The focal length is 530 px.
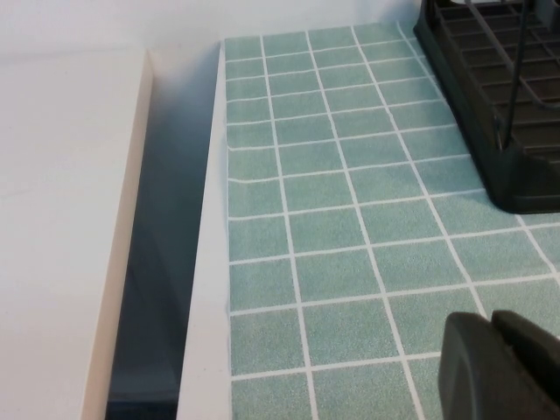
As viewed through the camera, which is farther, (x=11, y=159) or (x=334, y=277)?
(x=11, y=159)

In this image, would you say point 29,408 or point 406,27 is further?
point 406,27

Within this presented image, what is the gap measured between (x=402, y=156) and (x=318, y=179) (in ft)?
0.244

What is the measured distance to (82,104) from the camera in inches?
21.97

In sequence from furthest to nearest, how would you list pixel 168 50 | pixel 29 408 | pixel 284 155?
pixel 168 50 > pixel 284 155 > pixel 29 408

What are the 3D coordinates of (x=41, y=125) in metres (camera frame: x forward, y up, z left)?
(0.534, 0.089, 0.239)

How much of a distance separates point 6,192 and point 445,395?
43.8cm

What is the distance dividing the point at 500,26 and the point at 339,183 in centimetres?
30.1

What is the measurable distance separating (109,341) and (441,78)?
377mm

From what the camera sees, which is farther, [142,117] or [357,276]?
[142,117]

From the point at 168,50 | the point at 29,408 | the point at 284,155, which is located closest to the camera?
the point at 29,408

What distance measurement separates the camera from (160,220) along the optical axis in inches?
31.73

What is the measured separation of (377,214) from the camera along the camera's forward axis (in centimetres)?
39.3

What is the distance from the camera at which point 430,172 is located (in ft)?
1.390

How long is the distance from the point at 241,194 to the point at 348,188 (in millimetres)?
84

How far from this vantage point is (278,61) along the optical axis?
1.926ft

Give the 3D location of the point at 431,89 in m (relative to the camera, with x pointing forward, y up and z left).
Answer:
(0.519, 0.122, -0.145)

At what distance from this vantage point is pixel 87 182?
0.458 metres

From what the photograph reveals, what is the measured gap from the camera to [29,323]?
34.9cm

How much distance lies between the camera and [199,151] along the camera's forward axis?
729mm

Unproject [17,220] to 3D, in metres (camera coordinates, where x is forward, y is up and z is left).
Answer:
(0.428, -0.004, 0.211)

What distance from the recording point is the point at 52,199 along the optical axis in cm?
44.4

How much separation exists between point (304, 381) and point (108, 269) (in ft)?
0.551
